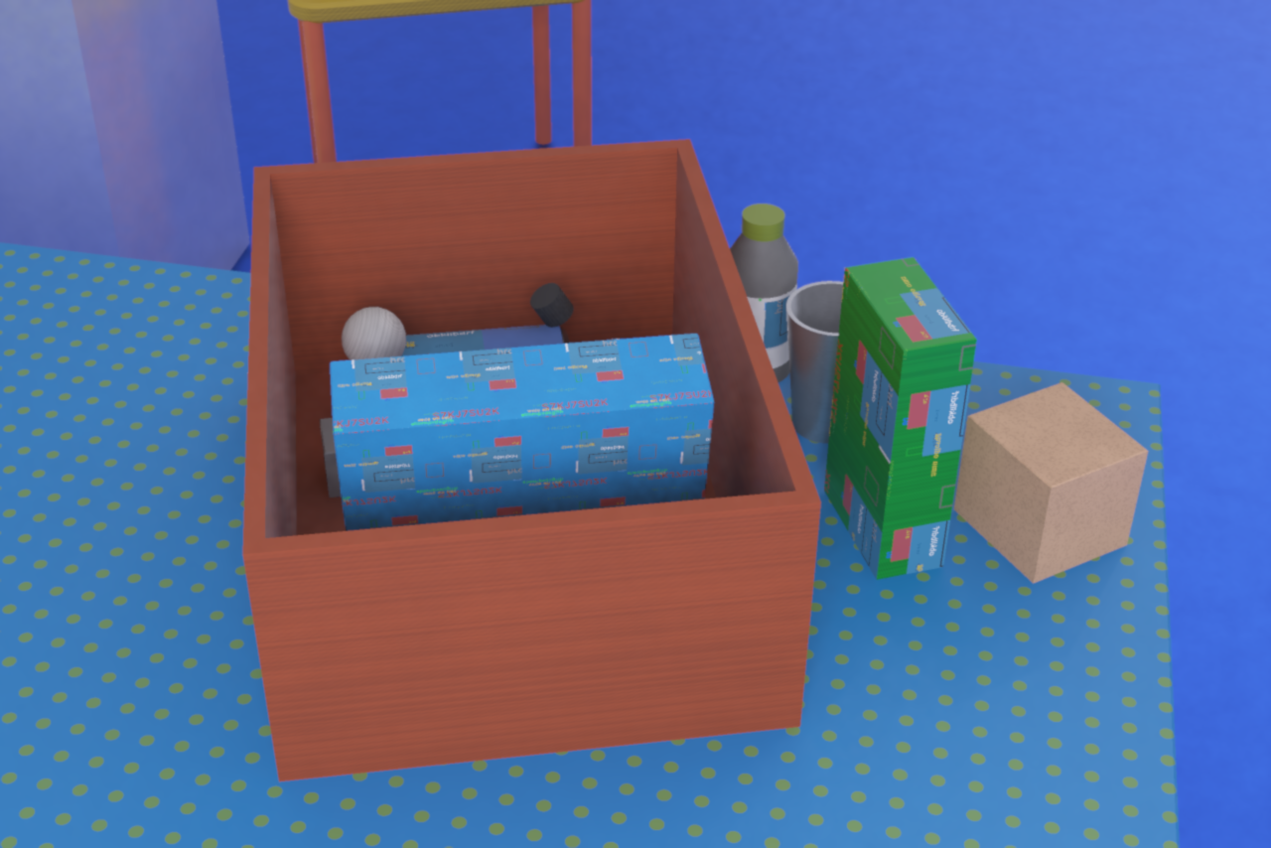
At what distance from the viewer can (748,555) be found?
3.229 feet

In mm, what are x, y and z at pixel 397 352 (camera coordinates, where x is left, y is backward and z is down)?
(159, -1228, -48)

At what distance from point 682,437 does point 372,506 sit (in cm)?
18.5

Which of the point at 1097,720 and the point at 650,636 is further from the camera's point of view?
the point at 1097,720

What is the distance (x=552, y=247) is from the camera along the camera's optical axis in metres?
1.31

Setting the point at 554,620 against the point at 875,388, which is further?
the point at 875,388

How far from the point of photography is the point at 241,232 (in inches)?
112.34

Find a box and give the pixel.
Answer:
(520,430)

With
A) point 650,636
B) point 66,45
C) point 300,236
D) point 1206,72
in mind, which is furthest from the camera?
point 1206,72

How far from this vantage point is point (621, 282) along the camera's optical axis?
1334 millimetres

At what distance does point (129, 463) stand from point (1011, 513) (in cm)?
59.4

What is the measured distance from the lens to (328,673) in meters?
0.99

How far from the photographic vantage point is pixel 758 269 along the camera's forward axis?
4.209 feet

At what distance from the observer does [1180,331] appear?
2.73 m

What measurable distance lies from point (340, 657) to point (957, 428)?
0.40 metres

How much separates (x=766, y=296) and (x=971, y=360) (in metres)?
0.24

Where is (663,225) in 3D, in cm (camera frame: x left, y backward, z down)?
(-2.0, -131.0, -14.1)

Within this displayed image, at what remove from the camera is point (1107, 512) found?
1.17 meters
